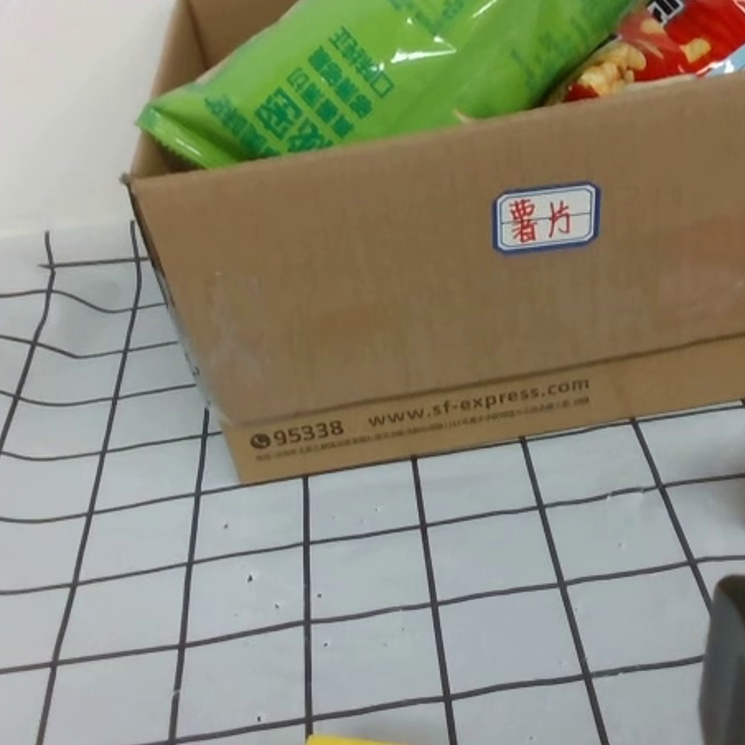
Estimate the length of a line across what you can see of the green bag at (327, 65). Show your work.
Real size ≈ 17.1 cm
Endpoints: (165, 94), (623, 14)
Apparent size = √((623 − 165)² + (94 − 14)²) = 465 px
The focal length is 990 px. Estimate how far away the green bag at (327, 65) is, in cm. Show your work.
Distance from the camera = focal length × real size / apparent size = 990 × 17.1 / 465 = 36.4 cm
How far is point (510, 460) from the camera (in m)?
0.425
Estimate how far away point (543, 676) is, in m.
0.342
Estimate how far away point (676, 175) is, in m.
0.351
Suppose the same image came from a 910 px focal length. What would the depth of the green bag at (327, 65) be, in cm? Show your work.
Distance from the camera = focal length × real size / apparent size = 910 × 17.1 / 465 = 33.5 cm
